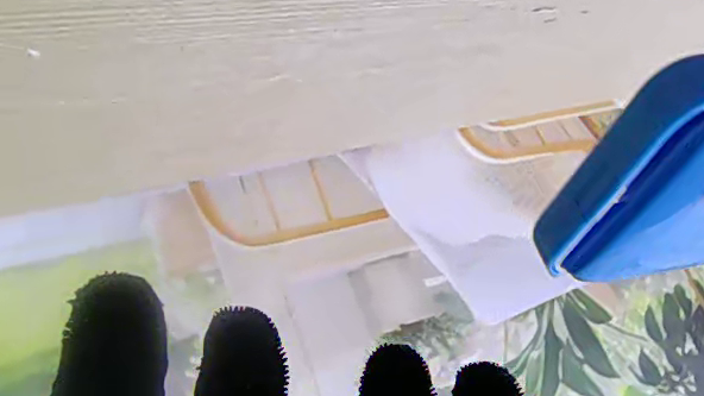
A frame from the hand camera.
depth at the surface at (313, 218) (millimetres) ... 639
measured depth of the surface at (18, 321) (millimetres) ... 539
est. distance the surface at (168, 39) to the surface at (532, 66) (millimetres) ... 334
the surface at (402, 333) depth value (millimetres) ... 615
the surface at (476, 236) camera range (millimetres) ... 674
